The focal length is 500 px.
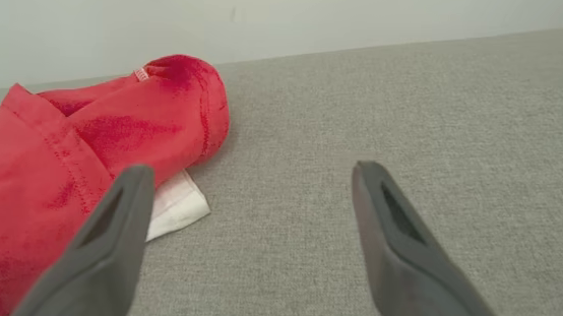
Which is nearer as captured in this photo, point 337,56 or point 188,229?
point 188,229

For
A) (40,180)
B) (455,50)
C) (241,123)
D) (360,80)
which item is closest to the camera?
(40,180)

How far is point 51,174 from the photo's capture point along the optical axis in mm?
253

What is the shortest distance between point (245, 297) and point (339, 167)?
0.315ft

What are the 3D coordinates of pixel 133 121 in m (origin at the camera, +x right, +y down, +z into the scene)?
(-0.085, -0.021, 0.286)

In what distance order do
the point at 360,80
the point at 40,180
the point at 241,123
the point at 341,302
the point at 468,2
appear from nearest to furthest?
the point at 341,302 → the point at 40,180 → the point at 241,123 → the point at 360,80 → the point at 468,2

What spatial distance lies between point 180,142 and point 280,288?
106 millimetres

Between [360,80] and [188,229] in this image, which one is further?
[360,80]

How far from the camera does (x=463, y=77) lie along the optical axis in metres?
0.351

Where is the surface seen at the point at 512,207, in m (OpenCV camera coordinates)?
(0.108, 0.023, 0.233)

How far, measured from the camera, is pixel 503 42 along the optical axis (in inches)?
16.20

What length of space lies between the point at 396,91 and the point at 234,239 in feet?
0.549

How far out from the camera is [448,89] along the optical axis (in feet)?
1.104

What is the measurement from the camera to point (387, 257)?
3.46 inches

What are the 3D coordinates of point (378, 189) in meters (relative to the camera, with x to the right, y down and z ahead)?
(0.020, 0.006, 0.102)

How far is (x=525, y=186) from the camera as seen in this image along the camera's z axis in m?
0.244

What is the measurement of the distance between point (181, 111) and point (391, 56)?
0.195 metres

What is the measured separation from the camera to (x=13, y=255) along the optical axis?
218 mm

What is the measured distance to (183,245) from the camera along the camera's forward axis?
0.244 m

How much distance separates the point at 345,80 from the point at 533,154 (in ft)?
0.489

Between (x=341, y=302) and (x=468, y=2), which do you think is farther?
(x=468, y=2)

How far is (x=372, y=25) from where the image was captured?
579 mm

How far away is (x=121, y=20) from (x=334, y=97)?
36.8 centimetres
